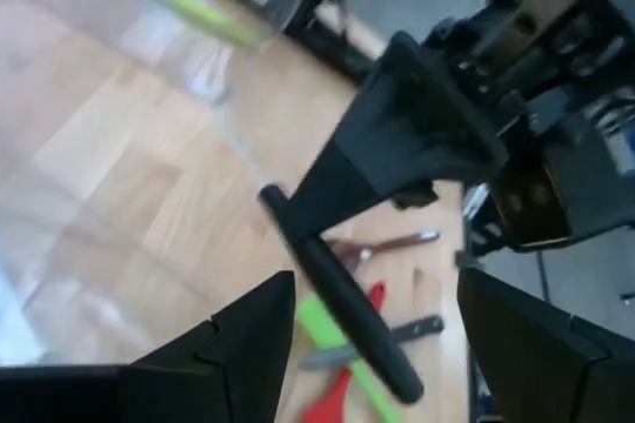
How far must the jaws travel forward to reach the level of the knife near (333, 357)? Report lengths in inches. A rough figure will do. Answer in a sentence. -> In the pointing direction, the distance still to close between the jaws and the knife near (333, 357) is 6 inches.
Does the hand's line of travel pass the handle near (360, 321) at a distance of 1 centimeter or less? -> No.
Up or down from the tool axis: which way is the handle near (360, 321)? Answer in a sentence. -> To aim directly at the handle near (360, 321), the end effector must shift, in its own frame, down.
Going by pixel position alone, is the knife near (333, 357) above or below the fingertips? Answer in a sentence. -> The knife near (333, 357) appears below the fingertips in the photo.
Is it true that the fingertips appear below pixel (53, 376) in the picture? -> No.
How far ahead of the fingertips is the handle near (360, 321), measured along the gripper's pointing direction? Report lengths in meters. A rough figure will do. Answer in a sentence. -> To be level with the handle near (360, 321), the gripper must still advance 0.02 meters.
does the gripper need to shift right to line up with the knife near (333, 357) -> No.
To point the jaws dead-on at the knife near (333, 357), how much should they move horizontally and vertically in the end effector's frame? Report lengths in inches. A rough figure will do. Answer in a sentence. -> To line the gripper up with the knife near (333, 357) in its own frame, it should move 1 inch left and 6 inches down.
